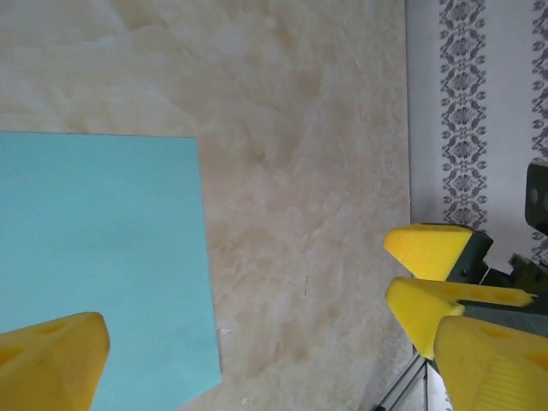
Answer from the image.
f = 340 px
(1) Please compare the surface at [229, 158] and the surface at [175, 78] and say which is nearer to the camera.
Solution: The surface at [175, 78] is nearer.
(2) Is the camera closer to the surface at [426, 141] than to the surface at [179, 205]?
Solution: no
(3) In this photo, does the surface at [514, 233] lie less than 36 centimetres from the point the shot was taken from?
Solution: no
